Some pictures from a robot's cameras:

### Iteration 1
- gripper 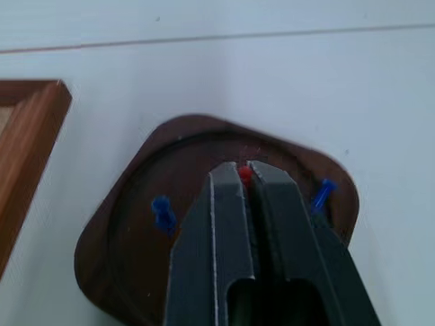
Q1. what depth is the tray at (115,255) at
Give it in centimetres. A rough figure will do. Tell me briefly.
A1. It's 13 cm away.


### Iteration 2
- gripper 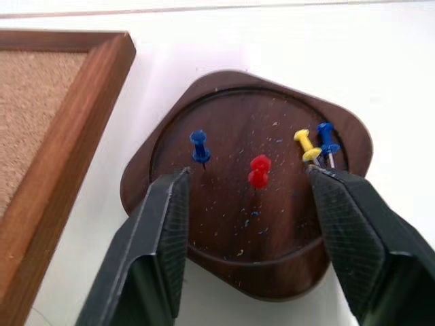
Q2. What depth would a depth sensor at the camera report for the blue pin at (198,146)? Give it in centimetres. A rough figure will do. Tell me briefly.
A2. The blue pin at (198,146) sits about 10 cm away.

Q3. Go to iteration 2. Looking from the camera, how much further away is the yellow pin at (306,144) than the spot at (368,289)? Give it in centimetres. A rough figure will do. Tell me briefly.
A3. Something like 6 cm.

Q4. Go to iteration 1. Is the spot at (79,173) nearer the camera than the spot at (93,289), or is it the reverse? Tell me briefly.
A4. It's the spot at (93,289).

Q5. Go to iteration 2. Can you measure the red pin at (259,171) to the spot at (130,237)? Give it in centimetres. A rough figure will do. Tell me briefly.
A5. Close to 6 cm.

